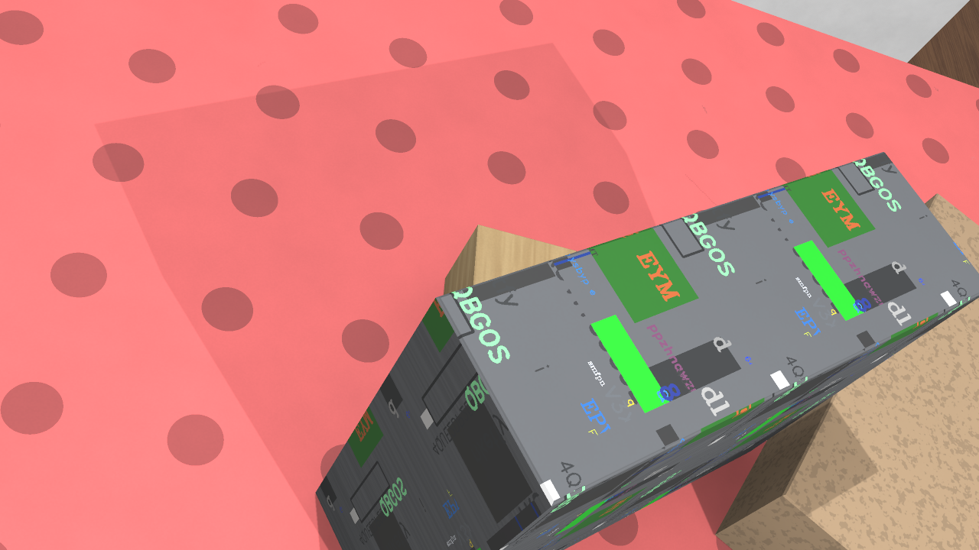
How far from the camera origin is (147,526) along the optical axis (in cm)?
33.7

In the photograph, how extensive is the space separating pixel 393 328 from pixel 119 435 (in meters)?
0.115

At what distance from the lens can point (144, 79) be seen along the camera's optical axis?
1.421 ft

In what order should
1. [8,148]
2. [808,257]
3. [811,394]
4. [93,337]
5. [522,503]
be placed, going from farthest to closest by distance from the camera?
[8,148] → [93,337] → [811,394] → [808,257] → [522,503]

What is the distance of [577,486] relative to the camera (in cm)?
23.5

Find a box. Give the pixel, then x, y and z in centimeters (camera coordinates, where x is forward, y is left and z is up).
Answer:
[639,364], at (26.0, -3.9, -2.4)

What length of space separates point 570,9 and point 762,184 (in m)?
0.145

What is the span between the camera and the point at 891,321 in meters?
0.303

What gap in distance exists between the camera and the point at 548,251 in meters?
0.405

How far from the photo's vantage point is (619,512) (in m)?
0.359

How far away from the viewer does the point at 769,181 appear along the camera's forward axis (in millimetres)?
545

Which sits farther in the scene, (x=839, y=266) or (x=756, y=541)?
(x=756, y=541)

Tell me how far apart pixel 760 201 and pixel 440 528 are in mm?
140

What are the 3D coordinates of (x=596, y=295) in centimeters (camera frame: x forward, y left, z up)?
(26.7, -2.9, -0.5)

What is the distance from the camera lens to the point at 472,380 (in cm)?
24.6

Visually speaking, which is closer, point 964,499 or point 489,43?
point 964,499

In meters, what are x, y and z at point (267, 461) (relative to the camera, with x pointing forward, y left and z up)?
(0.364, 0.081, -0.068)

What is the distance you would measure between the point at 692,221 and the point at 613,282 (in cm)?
3.9
